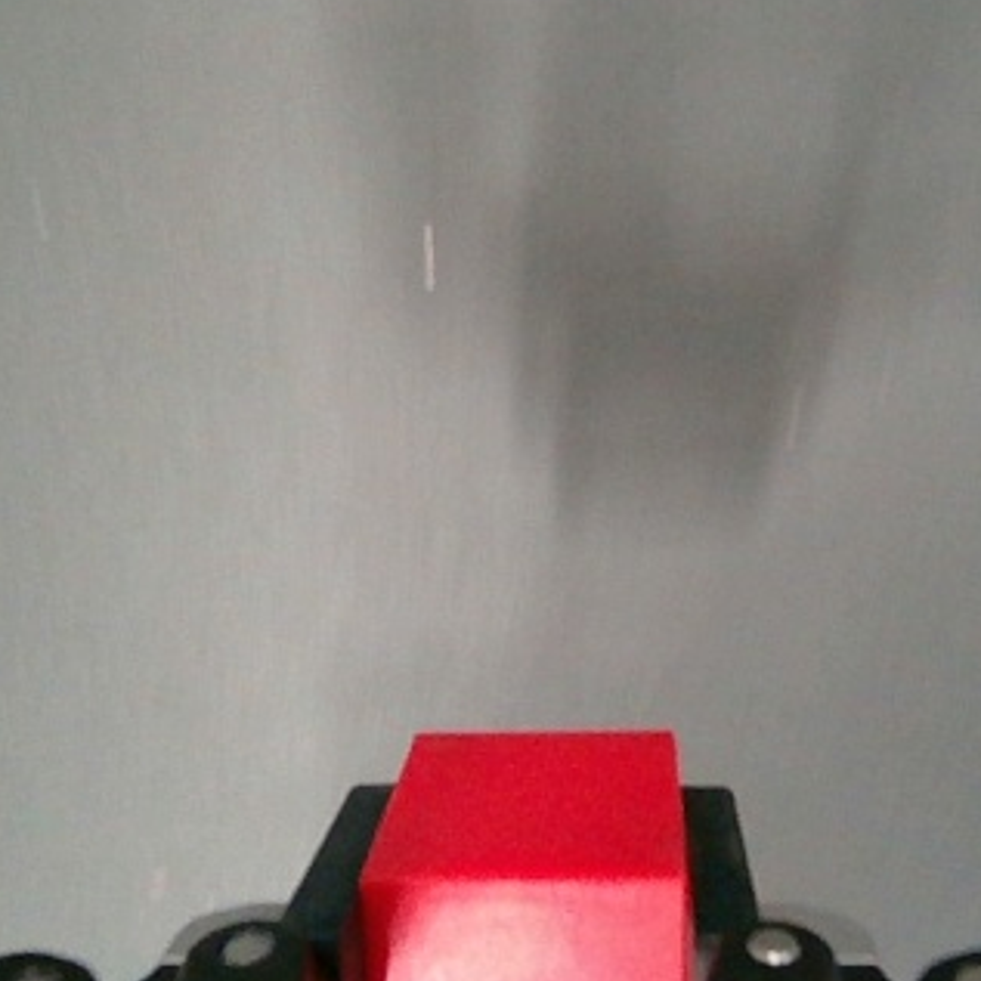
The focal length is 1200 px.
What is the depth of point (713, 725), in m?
0.237
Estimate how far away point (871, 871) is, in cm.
25.2
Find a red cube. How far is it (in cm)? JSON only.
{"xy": [524, 970], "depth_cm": 12.9}
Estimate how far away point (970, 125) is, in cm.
19.5
